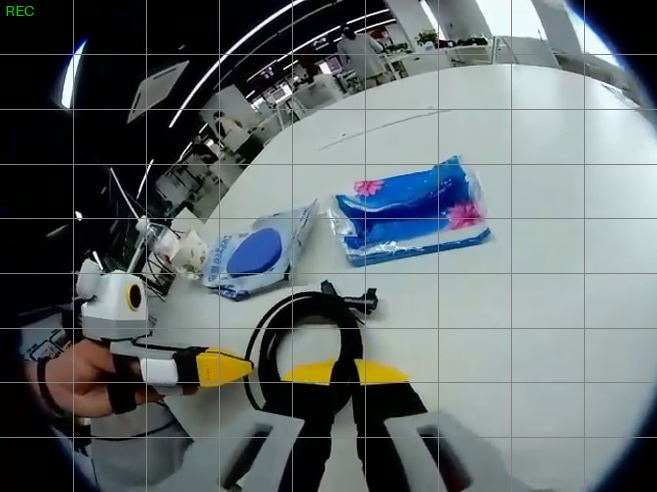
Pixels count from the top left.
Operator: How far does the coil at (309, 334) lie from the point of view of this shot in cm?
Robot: 17.3
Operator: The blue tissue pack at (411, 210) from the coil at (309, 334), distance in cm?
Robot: 13.8
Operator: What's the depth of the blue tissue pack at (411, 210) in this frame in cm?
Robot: 18.0
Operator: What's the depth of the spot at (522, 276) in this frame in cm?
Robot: 10.9
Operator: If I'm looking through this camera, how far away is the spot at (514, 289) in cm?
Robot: 10.9
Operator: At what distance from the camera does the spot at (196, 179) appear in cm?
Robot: 399.2
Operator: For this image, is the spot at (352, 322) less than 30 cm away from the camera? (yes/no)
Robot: yes
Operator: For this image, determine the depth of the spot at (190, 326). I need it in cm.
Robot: 29.1
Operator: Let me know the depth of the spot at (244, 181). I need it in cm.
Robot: 63.5
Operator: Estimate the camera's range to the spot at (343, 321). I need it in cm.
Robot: 15.3
